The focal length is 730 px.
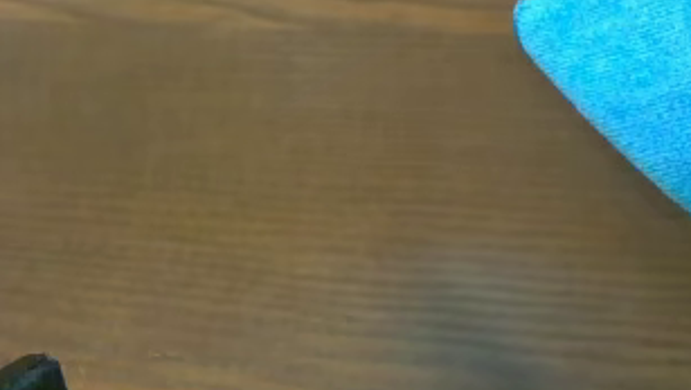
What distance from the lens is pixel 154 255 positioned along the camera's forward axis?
0.261m

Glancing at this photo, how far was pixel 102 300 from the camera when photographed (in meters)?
0.254

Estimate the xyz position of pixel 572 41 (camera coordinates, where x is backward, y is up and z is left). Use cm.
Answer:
(-26.7, 5.8, -8.6)

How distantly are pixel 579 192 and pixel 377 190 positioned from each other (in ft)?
0.238

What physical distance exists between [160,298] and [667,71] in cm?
18.7

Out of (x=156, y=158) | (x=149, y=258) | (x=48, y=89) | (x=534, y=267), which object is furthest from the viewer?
(x=48, y=89)

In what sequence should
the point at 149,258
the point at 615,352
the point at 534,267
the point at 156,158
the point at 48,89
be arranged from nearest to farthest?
the point at 615,352 < the point at 534,267 < the point at 149,258 < the point at 156,158 < the point at 48,89

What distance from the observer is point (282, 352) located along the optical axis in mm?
235

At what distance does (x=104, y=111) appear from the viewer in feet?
1.001

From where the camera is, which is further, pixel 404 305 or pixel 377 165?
pixel 377 165

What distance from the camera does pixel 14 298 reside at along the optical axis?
259 millimetres

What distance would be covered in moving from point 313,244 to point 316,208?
0.049 ft

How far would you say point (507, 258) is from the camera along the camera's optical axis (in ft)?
0.799

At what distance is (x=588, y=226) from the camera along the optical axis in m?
0.246

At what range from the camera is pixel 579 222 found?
24.7cm

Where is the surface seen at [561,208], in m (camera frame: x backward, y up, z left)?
(-0.252, -0.005, -0.076)

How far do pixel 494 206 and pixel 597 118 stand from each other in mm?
51

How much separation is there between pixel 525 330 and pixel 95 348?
13.7 centimetres

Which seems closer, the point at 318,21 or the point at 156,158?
the point at 156,158

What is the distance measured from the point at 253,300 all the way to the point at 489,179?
93mm

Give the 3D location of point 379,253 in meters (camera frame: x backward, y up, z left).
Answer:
(-0.250, -0.020, -0.012)

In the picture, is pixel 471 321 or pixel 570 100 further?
pixel 570 100

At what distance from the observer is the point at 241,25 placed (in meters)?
0.326
